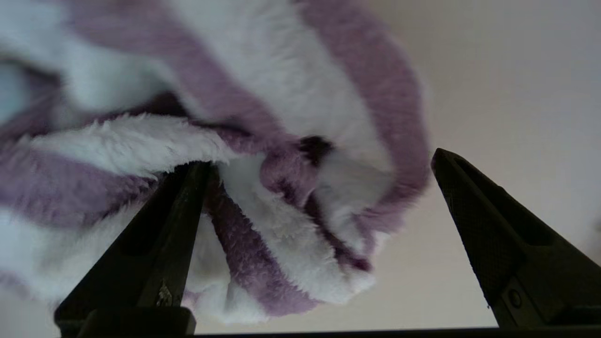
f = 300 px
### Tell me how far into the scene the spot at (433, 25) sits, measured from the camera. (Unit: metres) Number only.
0.15

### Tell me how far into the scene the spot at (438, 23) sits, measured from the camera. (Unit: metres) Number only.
0.15

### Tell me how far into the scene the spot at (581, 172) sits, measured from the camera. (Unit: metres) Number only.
0.19

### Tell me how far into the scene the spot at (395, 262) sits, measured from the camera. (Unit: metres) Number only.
0.20

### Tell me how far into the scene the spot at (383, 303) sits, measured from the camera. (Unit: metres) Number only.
0.21

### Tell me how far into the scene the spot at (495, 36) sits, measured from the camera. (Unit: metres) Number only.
0.16

